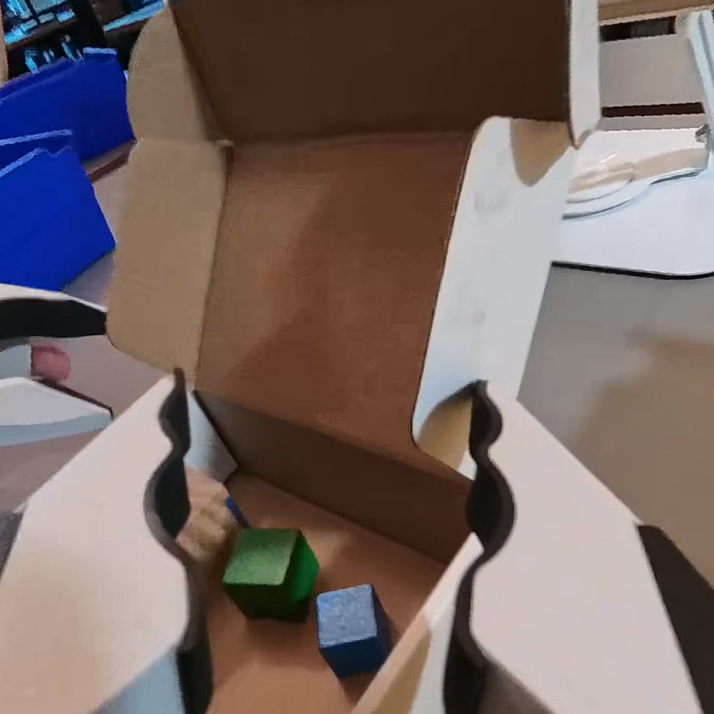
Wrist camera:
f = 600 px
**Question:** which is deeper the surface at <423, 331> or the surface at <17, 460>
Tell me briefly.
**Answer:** The surface at <17, 460>.

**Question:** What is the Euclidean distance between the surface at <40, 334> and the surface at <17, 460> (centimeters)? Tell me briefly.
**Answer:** Best guess: 16.9 centimetres.

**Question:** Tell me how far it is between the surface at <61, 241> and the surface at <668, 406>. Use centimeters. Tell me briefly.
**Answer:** Estimated: 49.6 centimetres.

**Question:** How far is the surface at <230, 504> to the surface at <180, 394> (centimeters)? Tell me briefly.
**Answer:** Close to 11.2 centimetres.

